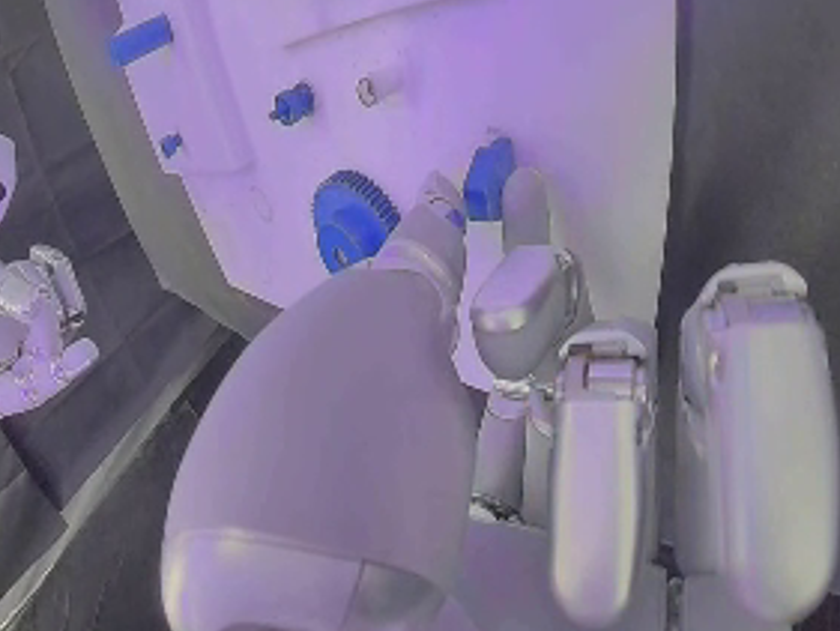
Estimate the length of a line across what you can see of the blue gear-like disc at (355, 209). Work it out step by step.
Real span ≈ 4.1 cm
Opposite edges: (319, 247), (378, 187)
Span in pixels = √((378 − 319)² + (247 − 187)²) = 84 px
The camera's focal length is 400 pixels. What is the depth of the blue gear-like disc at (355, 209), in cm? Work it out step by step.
Distance from the camera = focal length × real span / span in pixels = 400 × 4.1 / 84 = 19.5 cm
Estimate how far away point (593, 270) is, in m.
0.147
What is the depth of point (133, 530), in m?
0.753
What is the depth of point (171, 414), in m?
1.029
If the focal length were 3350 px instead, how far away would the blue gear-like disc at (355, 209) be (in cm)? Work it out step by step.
Distance from the camera = focal length × real span / span in pixels = 3350 × 4.1 / 84 = 163.5 cm
